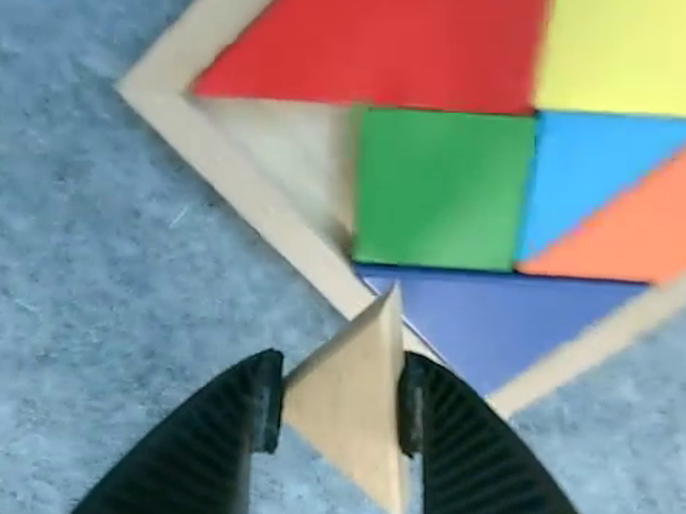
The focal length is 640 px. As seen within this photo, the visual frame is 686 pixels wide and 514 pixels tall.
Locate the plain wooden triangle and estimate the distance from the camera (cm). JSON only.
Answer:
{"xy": [360, 427], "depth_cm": 12.0}

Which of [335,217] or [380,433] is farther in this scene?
[335,217]

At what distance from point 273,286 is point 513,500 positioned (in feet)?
0.282

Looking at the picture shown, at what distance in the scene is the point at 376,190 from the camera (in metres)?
0.136

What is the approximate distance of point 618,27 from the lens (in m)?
0.119

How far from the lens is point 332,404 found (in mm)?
121

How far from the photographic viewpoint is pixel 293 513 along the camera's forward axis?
0.624 feet

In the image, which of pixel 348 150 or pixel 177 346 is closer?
pixel 348 150

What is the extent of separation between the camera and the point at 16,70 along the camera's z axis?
0.140 meters

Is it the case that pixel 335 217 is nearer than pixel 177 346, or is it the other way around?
pixel 335 217

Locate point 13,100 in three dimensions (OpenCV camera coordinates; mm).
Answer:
(-71, -34, 143)

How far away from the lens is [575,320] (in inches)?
5.79

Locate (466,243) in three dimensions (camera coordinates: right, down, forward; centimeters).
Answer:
(2.7, -0.3, 14.0)

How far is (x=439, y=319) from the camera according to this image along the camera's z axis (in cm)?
14.9

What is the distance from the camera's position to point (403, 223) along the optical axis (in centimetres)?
13.9

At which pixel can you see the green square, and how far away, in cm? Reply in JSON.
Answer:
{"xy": [445, 186], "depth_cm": 13.5}

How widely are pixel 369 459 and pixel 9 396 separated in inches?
4.39

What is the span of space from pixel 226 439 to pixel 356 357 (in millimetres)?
28

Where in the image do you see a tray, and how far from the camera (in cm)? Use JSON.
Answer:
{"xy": [223, 170], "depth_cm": 13.8}

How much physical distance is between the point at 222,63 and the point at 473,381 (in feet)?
0.305
